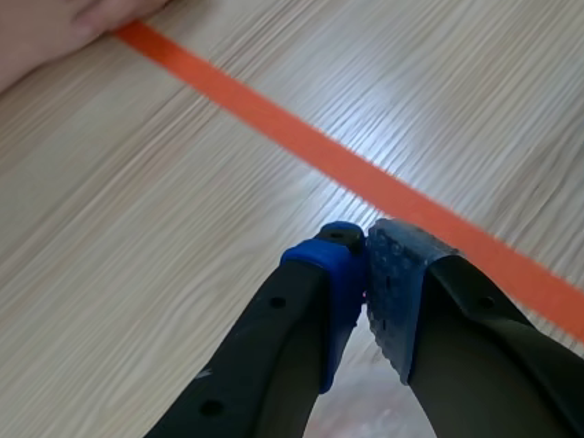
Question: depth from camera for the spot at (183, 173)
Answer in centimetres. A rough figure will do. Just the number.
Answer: 31

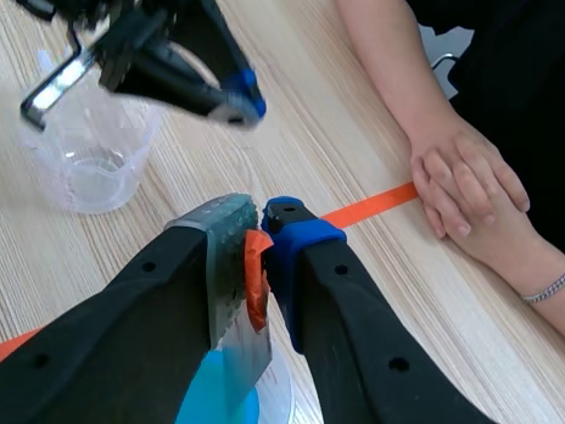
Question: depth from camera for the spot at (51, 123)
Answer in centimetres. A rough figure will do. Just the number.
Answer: 39

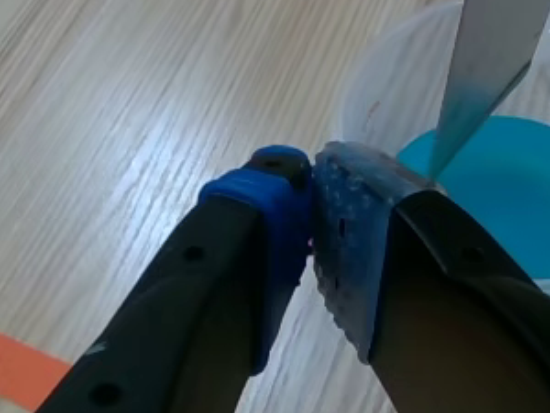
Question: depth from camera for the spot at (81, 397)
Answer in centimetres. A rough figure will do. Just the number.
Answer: 7

